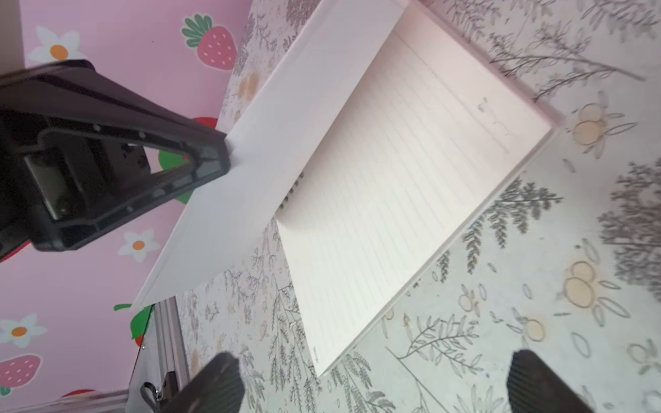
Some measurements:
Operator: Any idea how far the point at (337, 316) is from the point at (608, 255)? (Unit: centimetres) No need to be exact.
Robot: 17
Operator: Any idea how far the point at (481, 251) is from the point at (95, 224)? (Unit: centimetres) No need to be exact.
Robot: 17
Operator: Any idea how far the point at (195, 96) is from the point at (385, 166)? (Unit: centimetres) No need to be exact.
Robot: 48
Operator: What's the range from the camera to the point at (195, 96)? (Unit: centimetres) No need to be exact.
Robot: 61
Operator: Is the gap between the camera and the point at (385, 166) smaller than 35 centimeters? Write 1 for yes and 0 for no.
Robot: 1
